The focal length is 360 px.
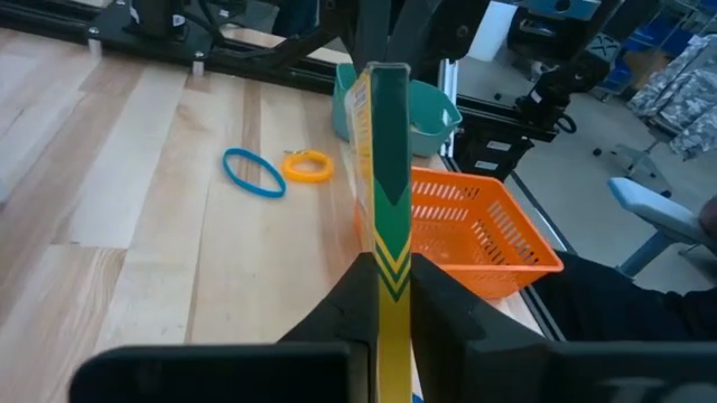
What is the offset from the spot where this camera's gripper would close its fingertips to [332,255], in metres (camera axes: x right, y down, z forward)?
(-0.034, 0.022, 0.186)

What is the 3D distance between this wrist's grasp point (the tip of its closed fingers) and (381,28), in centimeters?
8.2

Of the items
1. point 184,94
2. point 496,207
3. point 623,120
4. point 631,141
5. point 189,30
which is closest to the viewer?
point 496,207

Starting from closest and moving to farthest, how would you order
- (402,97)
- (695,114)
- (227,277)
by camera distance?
(402,97), (227,277), (695,114)

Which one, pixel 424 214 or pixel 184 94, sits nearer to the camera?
pixel 424 214

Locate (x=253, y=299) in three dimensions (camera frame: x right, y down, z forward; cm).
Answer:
(-7.2, 6.4, 24.5)

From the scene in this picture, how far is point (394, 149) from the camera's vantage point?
0.295 feet

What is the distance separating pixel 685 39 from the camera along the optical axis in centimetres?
400.1

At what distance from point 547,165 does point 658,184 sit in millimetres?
1160

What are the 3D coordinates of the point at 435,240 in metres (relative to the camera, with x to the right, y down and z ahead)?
(0.072, 0.034, 0.352)

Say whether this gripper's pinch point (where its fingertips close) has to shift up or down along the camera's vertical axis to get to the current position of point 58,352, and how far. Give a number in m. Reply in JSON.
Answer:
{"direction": "down", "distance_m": 0.057}

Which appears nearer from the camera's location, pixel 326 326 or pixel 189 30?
pixel 326 326

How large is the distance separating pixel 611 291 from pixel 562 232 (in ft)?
5.518

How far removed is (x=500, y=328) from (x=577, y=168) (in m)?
3.419

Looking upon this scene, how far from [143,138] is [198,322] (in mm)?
198

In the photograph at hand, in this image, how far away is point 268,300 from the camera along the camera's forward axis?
9.74 inches

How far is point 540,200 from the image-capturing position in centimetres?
234.7

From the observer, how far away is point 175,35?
17.06 inches

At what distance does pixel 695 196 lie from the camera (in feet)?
10.004

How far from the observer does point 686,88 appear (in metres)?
2.600

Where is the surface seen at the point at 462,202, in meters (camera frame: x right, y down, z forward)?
(0.101, -0.003, 0.362)

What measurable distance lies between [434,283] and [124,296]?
21.3cm

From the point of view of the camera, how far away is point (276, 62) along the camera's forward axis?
0.473 m

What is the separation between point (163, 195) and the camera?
0.286m

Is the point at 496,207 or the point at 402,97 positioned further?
the point at 496,207

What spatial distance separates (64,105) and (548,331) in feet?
1.557

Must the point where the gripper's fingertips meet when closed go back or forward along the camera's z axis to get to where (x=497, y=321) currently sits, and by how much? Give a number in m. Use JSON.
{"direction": "back", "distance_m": 0.045}
